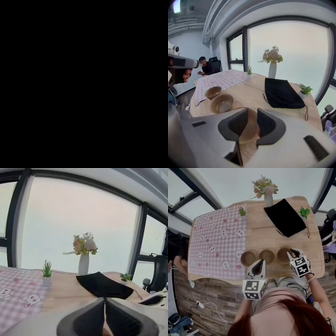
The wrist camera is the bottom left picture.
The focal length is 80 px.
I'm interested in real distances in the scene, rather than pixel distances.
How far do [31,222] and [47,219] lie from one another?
0.686 feet

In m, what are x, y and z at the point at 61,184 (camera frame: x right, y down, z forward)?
(-0.316, -0.831, 0.908)

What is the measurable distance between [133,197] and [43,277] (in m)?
1.432

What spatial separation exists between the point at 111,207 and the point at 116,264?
834 millimetres

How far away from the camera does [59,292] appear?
0.433 metres

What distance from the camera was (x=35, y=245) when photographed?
39.48 inches

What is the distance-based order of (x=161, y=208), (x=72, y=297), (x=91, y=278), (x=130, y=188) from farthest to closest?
(x=161, y=208) > (x=130, y=188) > (x=91, y=278) > (x=72, y=297)

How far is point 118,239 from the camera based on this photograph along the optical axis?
111.8cm

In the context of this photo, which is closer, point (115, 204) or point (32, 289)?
point (32, 289)

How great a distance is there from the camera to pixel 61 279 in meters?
0.568

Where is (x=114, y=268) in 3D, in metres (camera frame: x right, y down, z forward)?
(0.459, 0.249, 1.189)

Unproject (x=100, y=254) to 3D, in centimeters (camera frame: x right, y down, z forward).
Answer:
(22.7, 3.3, 112.2)

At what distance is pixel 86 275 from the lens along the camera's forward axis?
0.607m

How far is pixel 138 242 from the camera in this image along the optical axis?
1081 mm

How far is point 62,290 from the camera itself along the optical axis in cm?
44.7

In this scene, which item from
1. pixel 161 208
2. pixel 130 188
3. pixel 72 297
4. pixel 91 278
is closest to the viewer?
pixel 72 297

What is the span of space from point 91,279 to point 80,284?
0.320 ft

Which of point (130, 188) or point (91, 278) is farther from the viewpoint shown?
point (130, 188)

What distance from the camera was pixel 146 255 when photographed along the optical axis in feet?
4.001

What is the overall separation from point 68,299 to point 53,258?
0.751 m

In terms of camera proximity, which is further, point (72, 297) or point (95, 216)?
point (95, 216)

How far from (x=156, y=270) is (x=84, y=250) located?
3.605 ft

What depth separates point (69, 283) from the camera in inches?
20.91
